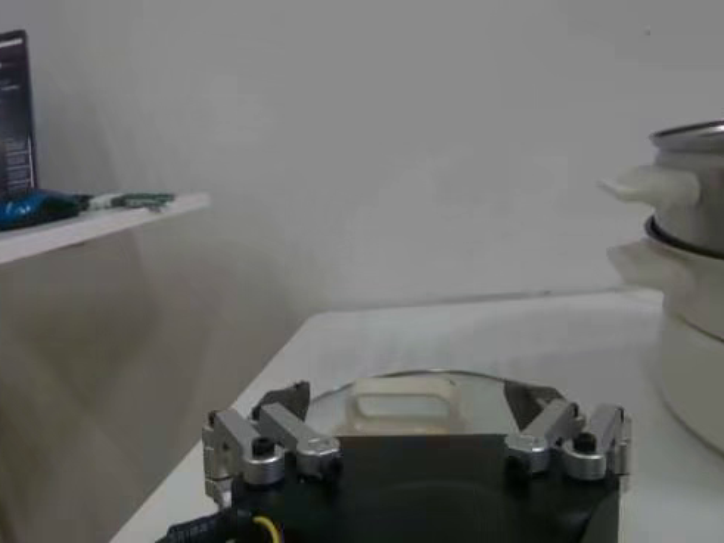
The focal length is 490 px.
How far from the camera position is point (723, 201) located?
10.82 inches

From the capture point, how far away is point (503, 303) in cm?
67.4

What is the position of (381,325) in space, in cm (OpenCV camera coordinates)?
(2.7, 7.4, 66.1)

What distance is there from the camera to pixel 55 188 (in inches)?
32.35

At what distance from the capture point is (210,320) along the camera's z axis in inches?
32.33

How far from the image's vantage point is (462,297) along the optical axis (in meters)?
0.710

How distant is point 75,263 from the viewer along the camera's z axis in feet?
2.798

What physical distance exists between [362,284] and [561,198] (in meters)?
0.309

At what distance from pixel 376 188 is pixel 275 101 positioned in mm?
190

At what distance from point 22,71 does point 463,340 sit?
69.0 cm

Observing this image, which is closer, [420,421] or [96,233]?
[420,421]

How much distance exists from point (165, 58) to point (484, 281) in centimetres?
56.7

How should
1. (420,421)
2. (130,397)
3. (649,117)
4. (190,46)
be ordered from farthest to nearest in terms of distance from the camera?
(130,397) > (190,46) > (649,117) > (420,421)

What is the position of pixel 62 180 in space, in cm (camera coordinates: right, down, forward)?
(-49.2, -14.9, 81.5)

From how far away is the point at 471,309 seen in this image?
2.187 ft

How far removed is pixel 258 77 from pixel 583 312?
1.789 ft

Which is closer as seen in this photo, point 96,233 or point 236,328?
point 96,233

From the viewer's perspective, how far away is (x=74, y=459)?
38.69 inches

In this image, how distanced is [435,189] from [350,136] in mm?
142

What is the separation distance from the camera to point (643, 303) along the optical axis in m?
0.598

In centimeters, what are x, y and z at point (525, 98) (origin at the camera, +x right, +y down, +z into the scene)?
(21.3, -22.4, 61.9)

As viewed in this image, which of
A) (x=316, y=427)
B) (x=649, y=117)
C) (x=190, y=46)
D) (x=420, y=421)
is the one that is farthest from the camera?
(x=190, y=46)

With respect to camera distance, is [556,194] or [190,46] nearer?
[556,194]
